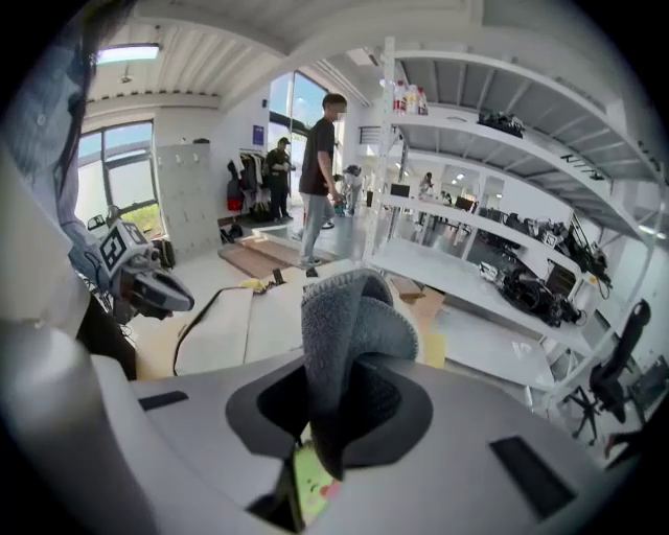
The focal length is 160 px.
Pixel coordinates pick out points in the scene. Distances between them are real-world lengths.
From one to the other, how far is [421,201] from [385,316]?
819 millimetres

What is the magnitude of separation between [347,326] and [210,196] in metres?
3.318

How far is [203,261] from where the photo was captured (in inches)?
82.60

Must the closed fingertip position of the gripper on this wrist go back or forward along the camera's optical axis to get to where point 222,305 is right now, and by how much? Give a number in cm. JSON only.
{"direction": "forward", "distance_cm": 20.6}

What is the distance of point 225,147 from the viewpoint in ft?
7.275

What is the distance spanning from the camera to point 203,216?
221.8 centimetres

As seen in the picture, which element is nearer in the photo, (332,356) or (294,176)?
(332,356)

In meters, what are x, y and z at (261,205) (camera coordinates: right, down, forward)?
(-1.556, -1.451, 3.127)

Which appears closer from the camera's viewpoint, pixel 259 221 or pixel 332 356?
pixel 332 356

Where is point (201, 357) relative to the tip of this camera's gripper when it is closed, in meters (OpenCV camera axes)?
(-0.204, 0.085, 0.083)

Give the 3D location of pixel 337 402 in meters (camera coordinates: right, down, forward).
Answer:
(0.002, 0.080, 0.080)

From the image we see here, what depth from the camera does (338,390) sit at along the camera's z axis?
0.257 feet

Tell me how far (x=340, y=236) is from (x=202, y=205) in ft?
8.052

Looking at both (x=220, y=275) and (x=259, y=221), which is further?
(x=259, y=221)

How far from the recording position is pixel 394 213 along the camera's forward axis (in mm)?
1293

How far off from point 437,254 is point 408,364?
4.424ft

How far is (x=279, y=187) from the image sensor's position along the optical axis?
121.70 inches

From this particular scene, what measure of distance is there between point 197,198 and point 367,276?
323.4 centimetres

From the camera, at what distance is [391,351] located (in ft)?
0.289

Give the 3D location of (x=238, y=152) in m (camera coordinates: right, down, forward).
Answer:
(-1.904, -2.420, 2.452)

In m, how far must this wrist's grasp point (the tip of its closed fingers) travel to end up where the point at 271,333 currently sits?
0.187

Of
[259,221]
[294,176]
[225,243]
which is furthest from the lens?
[294,176]

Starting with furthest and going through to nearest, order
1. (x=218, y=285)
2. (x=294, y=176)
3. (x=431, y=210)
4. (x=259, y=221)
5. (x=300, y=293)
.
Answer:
(x=294, y=176), (x=259, y=221), (x=218, y=285), (x=431, y=210), (x=300, y=293)

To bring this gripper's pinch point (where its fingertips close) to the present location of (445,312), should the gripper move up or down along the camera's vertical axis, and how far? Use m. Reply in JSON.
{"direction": "down", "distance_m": 0.321}

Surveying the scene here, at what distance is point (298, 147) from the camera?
3961mm

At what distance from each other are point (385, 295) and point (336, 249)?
1973 millimetres

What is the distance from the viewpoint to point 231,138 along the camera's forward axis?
2.234m
